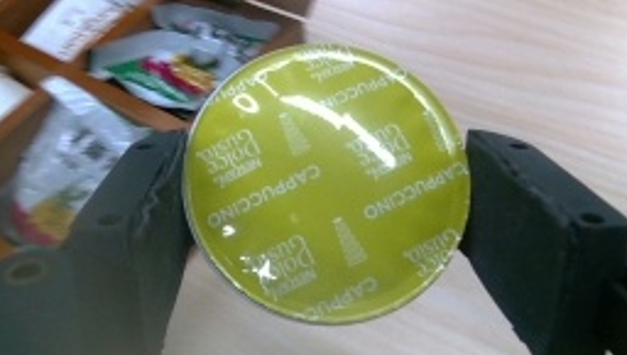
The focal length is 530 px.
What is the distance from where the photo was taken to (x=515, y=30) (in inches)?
10.52

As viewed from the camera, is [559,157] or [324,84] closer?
[324,84]

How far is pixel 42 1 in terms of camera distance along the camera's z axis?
23.5 centimetres

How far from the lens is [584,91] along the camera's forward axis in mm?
242

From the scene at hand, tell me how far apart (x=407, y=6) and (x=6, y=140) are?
0.671ft

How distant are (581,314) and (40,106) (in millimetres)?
182

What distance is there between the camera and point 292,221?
90mm

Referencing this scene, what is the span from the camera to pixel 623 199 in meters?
0.21

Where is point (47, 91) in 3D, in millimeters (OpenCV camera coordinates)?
(-98, -32, 189)

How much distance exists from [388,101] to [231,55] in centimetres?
12.5

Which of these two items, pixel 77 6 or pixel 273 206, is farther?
pixel 77 6

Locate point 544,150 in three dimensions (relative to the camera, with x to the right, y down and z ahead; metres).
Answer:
(0.095, -0.012, 0.225)

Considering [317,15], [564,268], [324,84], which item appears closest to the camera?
[564,268]

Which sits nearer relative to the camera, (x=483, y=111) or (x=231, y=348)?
(x=231, y=348)

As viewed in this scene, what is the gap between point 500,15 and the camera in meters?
0.27

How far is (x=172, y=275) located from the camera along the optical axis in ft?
0.28

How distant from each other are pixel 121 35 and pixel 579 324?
7.42 inches

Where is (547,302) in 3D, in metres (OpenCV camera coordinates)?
(0.032, 0.017, 0.077)

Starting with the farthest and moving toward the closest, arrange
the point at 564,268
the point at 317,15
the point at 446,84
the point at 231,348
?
the point at 317,15
the point at 446,84
the point at 231,348
the point at 564,268

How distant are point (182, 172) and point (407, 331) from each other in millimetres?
122

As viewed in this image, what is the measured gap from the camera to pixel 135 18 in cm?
21.1

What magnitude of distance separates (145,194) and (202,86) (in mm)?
124

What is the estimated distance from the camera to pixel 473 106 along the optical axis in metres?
0.24
